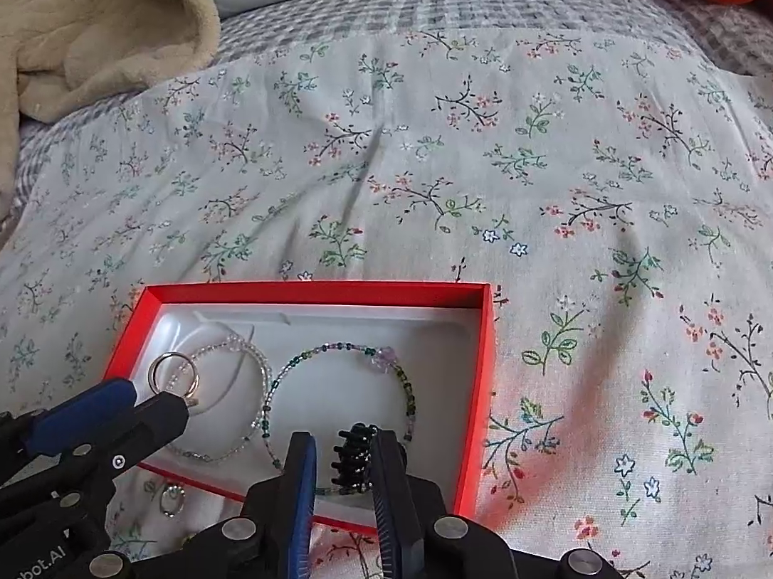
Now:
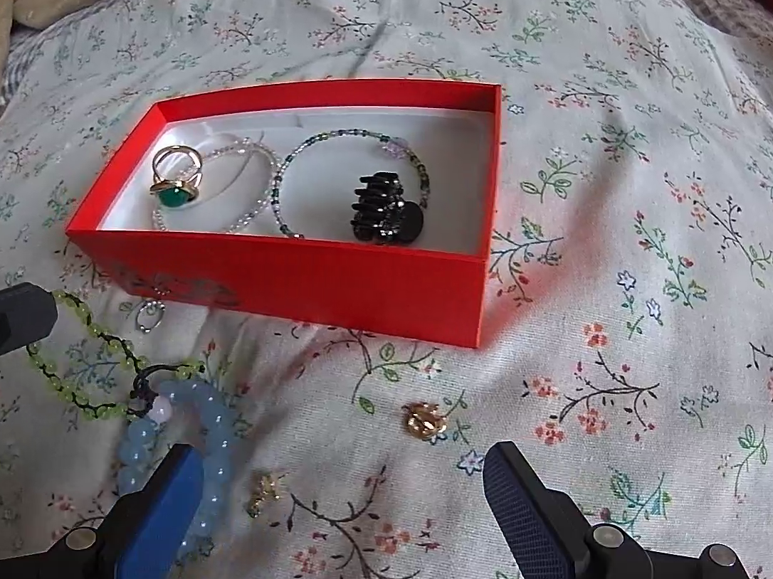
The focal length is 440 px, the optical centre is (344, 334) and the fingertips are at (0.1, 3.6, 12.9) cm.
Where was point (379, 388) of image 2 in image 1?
out of view
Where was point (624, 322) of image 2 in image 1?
[618, 510]
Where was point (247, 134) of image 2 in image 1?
[238, 327]
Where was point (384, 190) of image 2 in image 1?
[361, 449]
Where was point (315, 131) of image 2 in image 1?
[301, 344]
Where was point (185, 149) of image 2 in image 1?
[179, 354]
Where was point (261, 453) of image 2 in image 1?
out of view
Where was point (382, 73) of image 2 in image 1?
[377, 218]
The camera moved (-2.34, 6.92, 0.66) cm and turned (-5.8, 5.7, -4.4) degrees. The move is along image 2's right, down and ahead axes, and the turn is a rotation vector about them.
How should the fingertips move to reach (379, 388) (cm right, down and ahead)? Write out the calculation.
Same point in image 1: out of view, so can't triangulate
Depth by eye: about 16.0 cm
Right of the camera = (x - centre x) * depth / focal length = (379 - 344) * 16.0 / 440 = 1.3 cm
Down from the camera = (y - centre y) * depth / focal length = (388 - 334) * 16.0 / 440 = 2.0 cm
Offset = (right, down, depth) - fingertips = (1.3, 2.0, 16.0) - (0.1, 3.6, 12.9) = (1.2, -1.6, 3.1) cm
Between the fingers? no
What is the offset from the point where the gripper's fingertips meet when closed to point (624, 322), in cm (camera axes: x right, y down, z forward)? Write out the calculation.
Same point in image 1: (618, 510)
Lens distortion: too large to triangulate
Depth by eye: about 15.5 cm
Right of the camera: about 11.6 cm
Down from the camera: about -0.5 cm
Offset = (right, down, depth) - fingertips = (11.6, -0.5, 15.5) - (0.1, 3.6, 12.9) = (11.5, -4.1, 2.6) cm
Between the fingers? no
